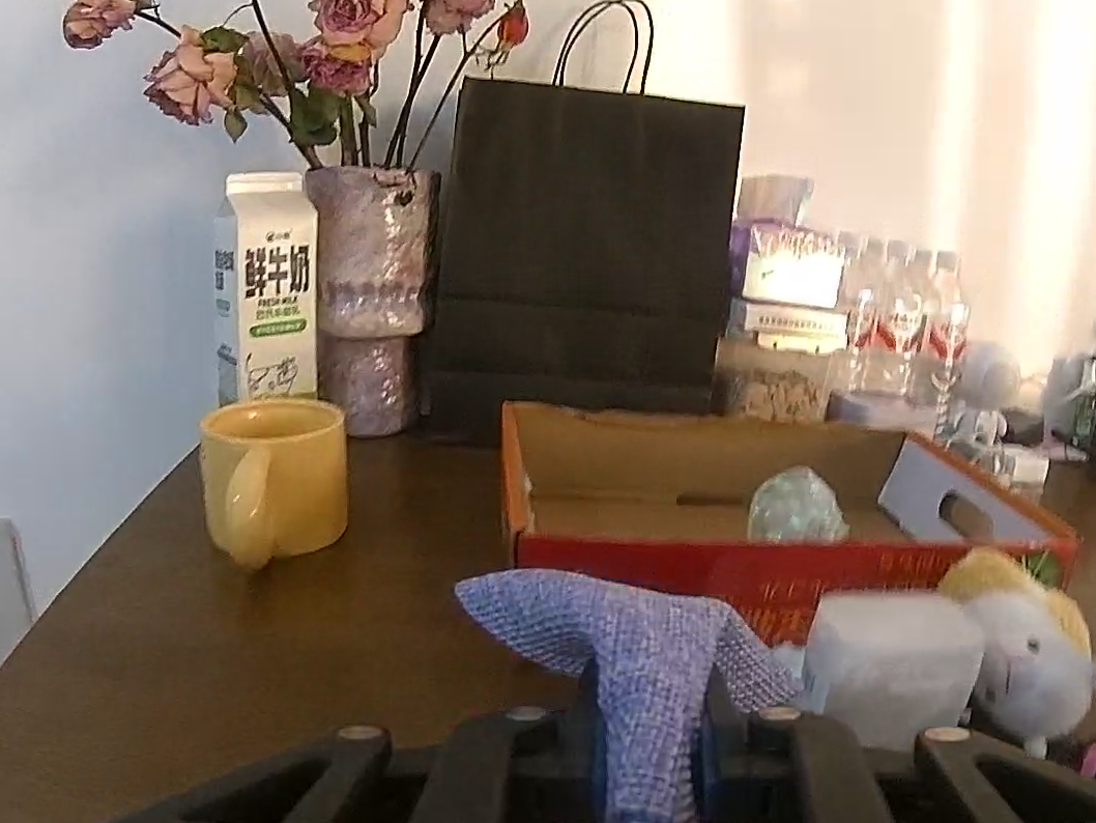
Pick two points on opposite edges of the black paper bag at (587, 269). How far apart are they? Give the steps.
Physical size ≈ 25.9 cm
Edges: (441, 254), (728, 285)
Size in the image = sqrt((728 - 441)^2 + (285 - 254)^2) = 289 px
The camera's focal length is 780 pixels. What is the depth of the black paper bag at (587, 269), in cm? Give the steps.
Distance from the camera = focal length * physical size / size in the image = 780 * 25.9 / 289 = 69.9 cm
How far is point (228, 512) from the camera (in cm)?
37.6
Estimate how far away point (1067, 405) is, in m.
0.936
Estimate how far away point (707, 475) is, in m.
0.605
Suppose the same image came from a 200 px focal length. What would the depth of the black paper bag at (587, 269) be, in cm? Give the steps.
Distance from the camera = focal length * physical size / size in the image = 200 * 25.9 / 289 = 17.9 cm
